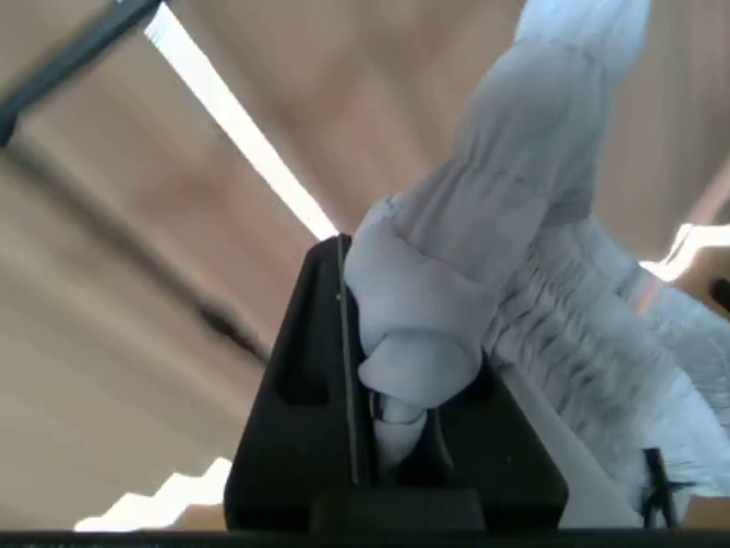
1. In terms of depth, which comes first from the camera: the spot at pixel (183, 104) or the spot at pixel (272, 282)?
The spot at pixel (183, 104)
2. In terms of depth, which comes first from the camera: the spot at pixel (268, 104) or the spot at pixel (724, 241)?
The spot at pixel (268, 104)
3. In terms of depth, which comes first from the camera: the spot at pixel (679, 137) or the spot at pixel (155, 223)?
The spot at pixel (155, 223)
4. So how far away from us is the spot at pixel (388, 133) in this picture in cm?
73.9 cm
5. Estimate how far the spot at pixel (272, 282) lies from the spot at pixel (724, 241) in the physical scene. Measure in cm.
93.3 cm
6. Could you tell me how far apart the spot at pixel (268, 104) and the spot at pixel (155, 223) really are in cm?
25.4 cm
